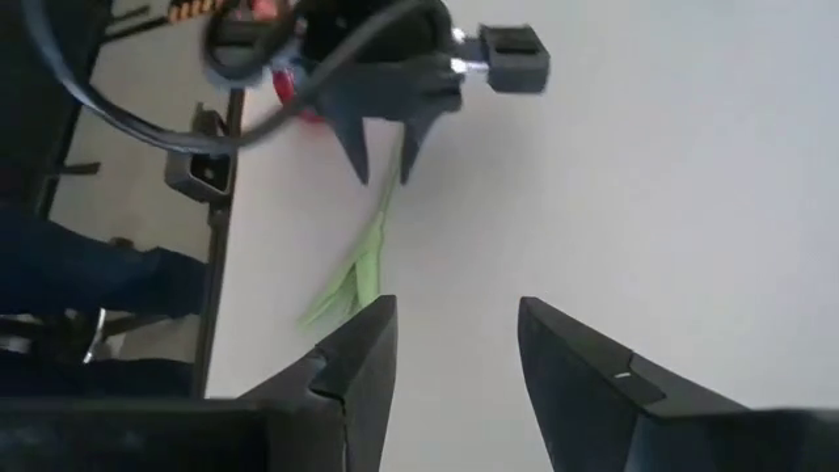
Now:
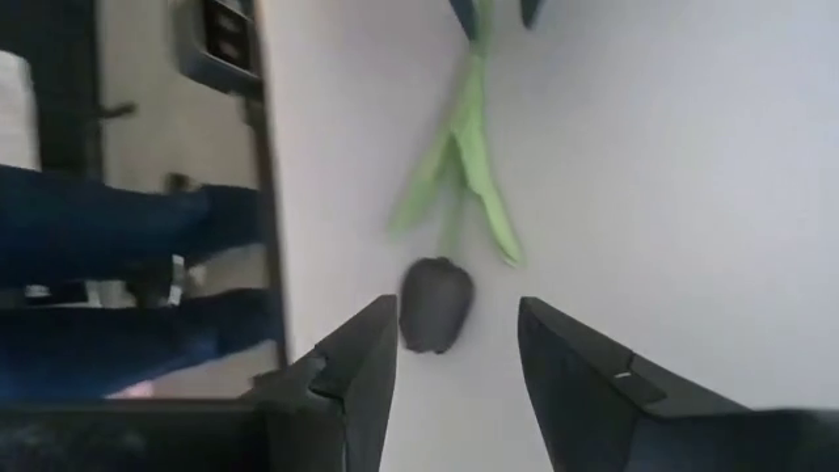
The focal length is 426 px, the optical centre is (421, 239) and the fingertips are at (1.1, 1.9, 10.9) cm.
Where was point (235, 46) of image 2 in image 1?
[213, 171]
